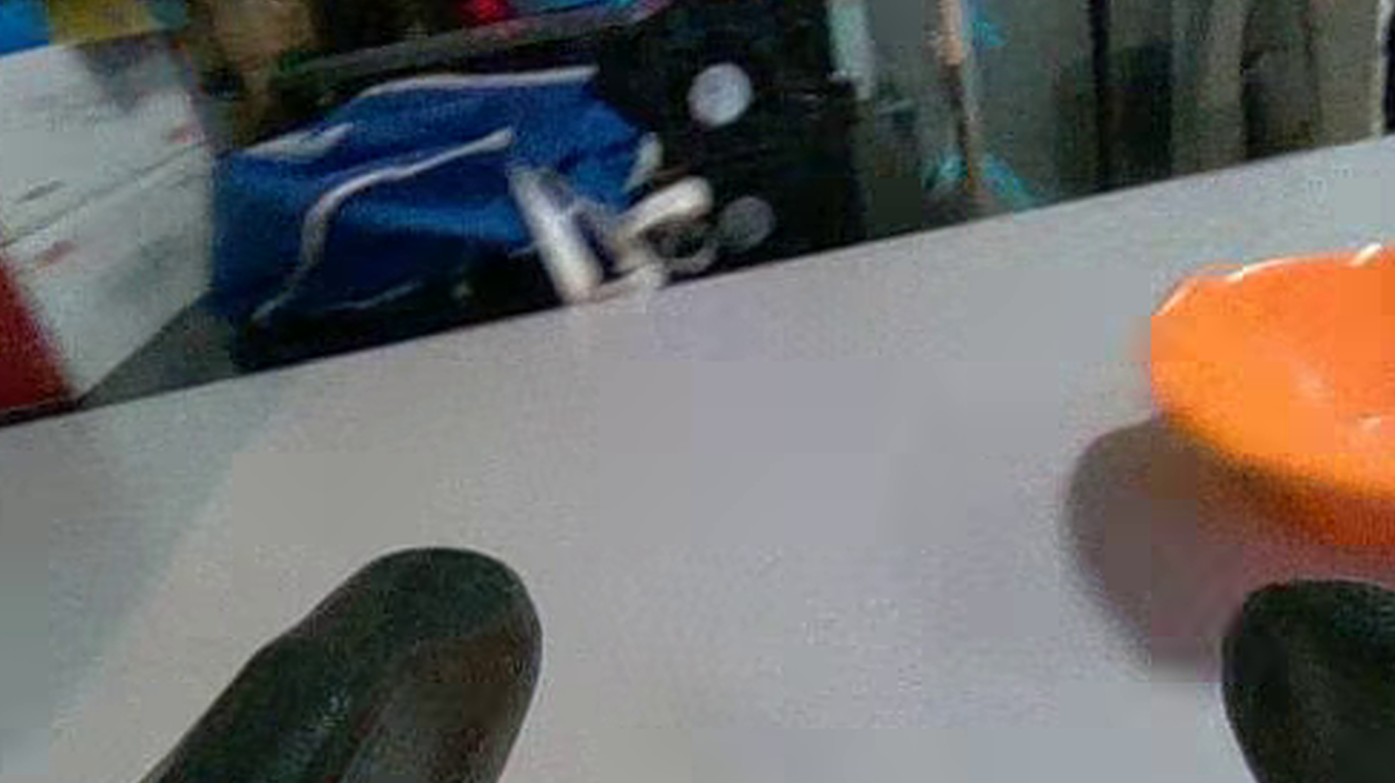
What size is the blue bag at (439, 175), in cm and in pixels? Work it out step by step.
Actual span ≈ 29.4 cm
Opposite edges: (216, 253), (617, 113)
Span in pixels = √((617 − 216)² + (253 − 113)²) = 425 px
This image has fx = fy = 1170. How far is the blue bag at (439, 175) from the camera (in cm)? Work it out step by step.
Depth = focal length × actual span ÷ span in pixels = 1170 × 29.4 ÷ 425 = 80.9 cm
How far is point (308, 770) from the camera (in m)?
0.066
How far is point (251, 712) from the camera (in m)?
0.070
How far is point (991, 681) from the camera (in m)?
0.336
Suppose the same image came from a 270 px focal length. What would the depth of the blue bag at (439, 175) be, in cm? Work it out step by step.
Depth = focal length × actual span ÷ span in pixels = 270 × 29.4 ÷ 425 = 18.7 cm
